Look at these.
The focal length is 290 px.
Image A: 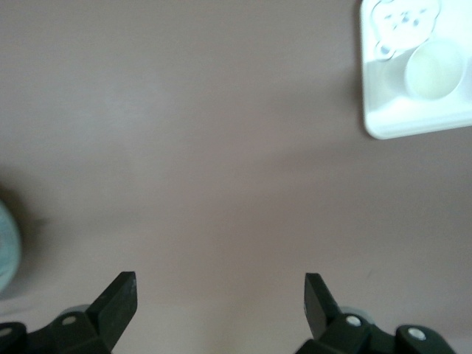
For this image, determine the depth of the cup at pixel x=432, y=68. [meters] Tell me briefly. 0.370 metres from the camera.
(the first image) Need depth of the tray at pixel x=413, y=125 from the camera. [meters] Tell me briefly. I'd estimate 0.454 metres.
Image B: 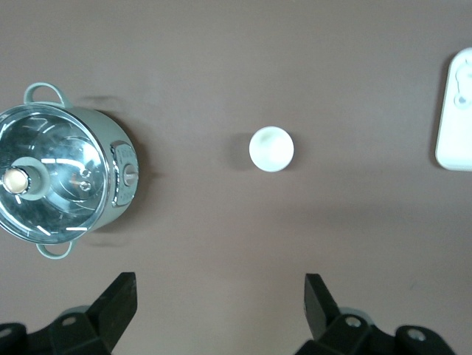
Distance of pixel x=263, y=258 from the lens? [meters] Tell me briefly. 0.617 metres or so.
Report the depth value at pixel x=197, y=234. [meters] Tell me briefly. 0.620 metres, roughly.
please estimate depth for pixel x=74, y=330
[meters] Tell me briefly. 0.100 metres, roughly.
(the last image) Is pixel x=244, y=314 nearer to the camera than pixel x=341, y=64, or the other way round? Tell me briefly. I'd say pixel x=341, y=64.
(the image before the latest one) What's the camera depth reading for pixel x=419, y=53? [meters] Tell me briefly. It's 0.373 metres away.
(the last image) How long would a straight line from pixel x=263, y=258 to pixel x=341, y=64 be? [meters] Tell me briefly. 0.424 metres or so.
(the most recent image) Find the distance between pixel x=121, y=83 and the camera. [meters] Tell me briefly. About 0.584 metres from the camera.
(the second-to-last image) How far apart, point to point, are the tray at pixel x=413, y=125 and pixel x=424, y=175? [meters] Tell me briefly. That's roughly 0.093 metres.
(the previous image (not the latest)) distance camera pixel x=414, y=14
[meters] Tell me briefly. I'd say 0.415 metres.
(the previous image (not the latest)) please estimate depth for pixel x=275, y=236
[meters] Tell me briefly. Pixel x=275, y=236 sits about 0.504 metres away.
